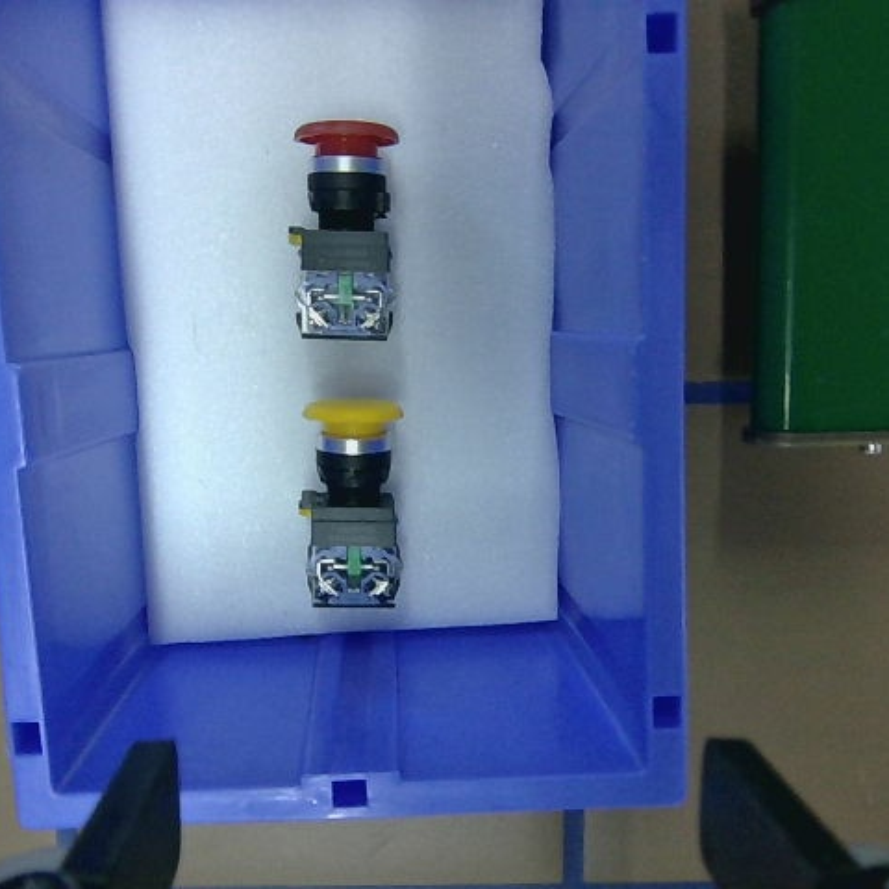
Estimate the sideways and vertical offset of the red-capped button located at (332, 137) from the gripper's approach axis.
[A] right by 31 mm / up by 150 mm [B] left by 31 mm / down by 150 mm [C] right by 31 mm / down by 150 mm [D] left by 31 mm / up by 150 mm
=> D
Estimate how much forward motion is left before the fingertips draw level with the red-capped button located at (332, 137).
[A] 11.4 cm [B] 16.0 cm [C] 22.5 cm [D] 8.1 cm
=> B
